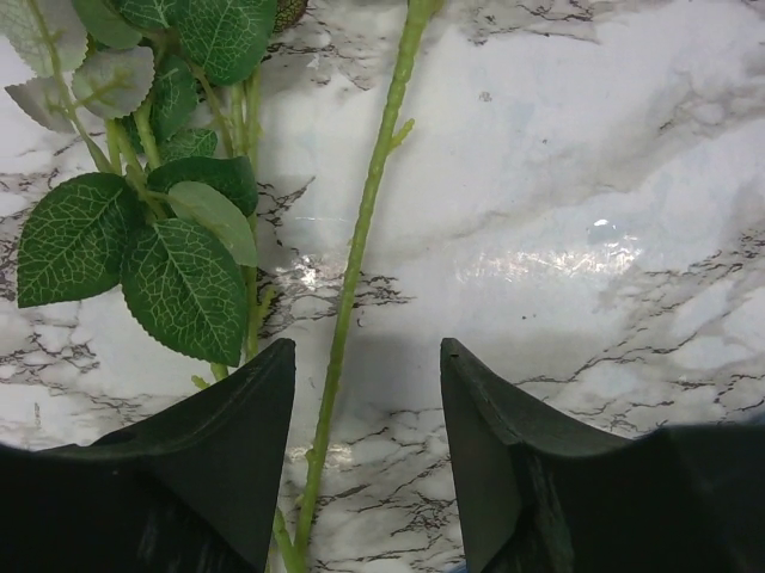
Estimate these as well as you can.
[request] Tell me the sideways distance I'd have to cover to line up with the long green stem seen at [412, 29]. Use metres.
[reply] 0.017 metres to the right
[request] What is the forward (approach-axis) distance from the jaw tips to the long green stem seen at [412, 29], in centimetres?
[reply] about 10.0 centimetres
